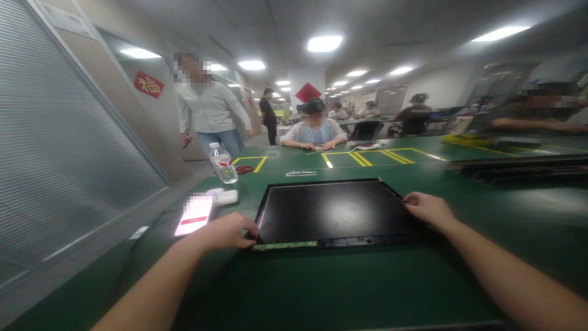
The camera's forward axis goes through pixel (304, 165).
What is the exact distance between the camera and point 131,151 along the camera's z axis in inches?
58.37

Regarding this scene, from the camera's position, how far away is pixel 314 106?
1.102 metres

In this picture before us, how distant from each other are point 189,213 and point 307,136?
106.0cm

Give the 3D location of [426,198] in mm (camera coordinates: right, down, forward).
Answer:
(300, 108, 353)

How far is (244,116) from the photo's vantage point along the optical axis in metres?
1.432

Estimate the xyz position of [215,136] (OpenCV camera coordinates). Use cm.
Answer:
(-96.6, -41.4, 157.3)

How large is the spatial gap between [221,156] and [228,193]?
19.5cm

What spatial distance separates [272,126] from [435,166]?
2.913 m

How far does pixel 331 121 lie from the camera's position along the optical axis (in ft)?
4.119

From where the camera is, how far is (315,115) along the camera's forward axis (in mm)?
1114

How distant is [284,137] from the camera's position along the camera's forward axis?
1.281m

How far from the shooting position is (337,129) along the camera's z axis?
129.2cm

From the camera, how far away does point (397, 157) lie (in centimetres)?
83.3

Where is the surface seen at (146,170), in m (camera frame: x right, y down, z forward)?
(-1.745, 0.072, 1.587)

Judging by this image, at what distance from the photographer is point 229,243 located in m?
0.272
